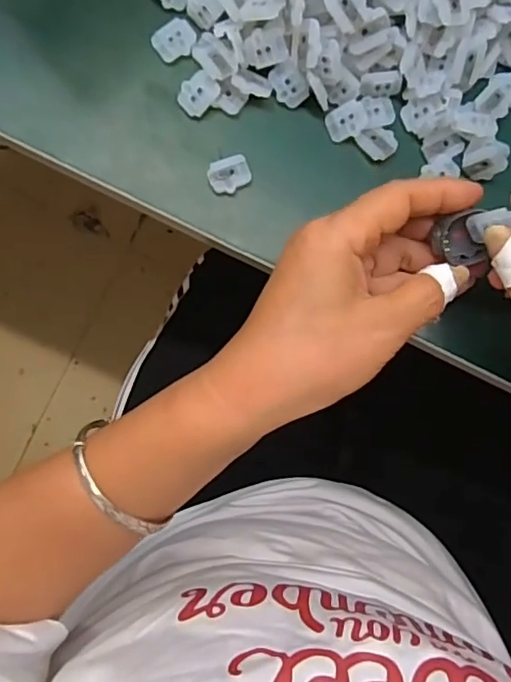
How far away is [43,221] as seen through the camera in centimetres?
103.7

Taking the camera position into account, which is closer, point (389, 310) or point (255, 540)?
point (389, 310)

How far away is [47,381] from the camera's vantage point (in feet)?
3.391

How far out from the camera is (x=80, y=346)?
1051 mm

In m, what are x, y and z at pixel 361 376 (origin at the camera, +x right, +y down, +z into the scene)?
(0.045, 0.015, 0.238)

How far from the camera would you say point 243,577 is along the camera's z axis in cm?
31.0

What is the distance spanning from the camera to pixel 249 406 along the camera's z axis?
0.235 m

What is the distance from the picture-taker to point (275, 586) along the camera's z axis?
0.977 ft

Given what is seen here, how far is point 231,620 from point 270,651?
1.18 inches

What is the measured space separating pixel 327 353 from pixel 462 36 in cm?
19.2

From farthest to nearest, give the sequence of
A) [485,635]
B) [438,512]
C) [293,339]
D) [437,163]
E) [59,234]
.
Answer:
[59,234], [438,512], [485,635], [437,163], [293,339]

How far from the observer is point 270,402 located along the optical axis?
0.234 metres

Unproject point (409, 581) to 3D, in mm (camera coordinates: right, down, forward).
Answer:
(108, 169, 386)

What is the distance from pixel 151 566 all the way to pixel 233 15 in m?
0.341

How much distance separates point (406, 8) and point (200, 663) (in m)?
0.322

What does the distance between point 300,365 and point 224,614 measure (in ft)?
0.444

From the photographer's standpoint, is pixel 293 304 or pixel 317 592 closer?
pixel 293 304

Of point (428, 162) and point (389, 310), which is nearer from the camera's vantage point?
point (389, 310)

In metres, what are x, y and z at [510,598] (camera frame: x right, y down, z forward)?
(0.234, 0.237, 0.503)

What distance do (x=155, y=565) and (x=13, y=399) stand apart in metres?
0.736

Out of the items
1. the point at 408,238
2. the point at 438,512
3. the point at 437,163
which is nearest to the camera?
the point at 408,238

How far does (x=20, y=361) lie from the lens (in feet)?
3.404

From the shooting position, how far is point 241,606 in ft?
0.913
